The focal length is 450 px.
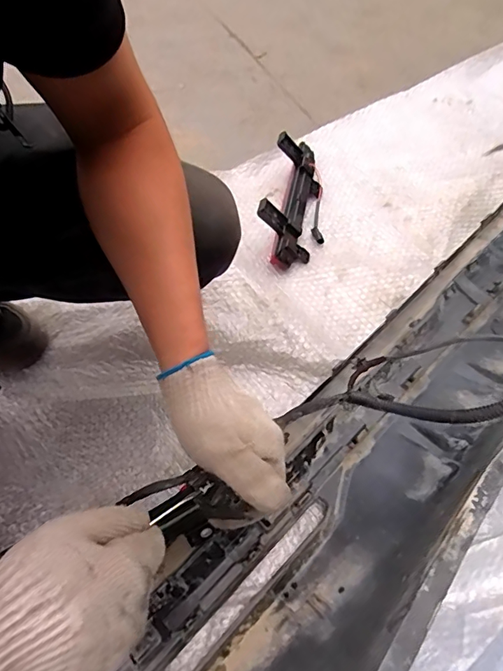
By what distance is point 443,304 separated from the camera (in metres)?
0.651

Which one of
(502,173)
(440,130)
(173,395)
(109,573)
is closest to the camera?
(109,573)

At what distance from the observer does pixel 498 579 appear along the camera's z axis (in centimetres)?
50.8

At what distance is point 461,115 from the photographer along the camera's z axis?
1.021 meters

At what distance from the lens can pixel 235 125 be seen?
3.157 ft

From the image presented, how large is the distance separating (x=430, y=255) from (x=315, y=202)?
0.719ft

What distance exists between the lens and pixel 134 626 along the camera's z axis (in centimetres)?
25.4

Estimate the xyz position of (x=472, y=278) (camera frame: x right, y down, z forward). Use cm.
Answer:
(33.2, -8.6, 67.9)

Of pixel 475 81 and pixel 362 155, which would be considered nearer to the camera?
pixel 362 155

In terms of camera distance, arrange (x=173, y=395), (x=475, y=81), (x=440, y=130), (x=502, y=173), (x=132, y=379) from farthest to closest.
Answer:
(x=475, y=81) > (x=440, y=130) > (x=502, y=173) > (x=132, y=379) > (x=173, y=395)

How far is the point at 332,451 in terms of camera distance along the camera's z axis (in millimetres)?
569

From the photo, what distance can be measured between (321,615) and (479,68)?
1240 millimetres

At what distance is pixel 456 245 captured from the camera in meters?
0.782

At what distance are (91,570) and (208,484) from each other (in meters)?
0.115

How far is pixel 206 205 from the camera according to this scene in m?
0.447

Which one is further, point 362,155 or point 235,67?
point 235,67

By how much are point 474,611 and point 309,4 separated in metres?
1.459

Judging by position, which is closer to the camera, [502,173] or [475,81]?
[502,173]

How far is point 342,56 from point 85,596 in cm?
126.5

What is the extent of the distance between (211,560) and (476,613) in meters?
0.286

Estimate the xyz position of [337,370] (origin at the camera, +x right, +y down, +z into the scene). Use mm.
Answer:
(119, 48, 626)

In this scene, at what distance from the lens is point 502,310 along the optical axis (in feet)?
2.145

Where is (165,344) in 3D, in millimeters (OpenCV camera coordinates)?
(-69, 7, 359)
